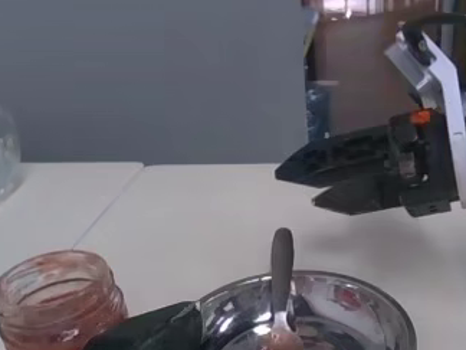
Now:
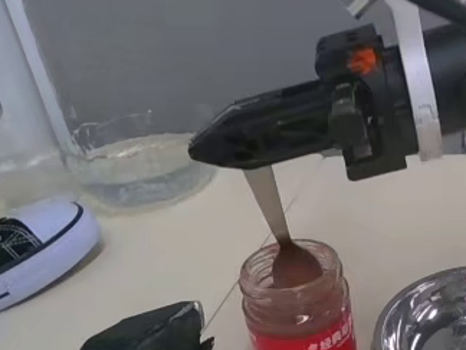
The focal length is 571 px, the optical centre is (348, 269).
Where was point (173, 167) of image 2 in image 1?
out of view
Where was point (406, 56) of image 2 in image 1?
moved
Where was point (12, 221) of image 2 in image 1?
out of view
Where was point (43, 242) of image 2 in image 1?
out of view
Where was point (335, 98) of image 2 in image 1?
moved
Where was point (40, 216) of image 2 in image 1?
out of view
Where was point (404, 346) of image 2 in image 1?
out of view
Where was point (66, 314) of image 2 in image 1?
out of view
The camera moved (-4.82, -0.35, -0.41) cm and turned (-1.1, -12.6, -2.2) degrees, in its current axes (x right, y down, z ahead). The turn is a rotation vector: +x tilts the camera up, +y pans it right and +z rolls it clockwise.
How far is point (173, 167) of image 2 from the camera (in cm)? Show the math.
Match in image 1: out of view, so can't triangulate
Estimated depth ≈ 56.3 cm
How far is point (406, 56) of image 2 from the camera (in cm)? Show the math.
Match in image 1: it moved, so can't triangulate
Estimated depth ≈ 22.3 cm
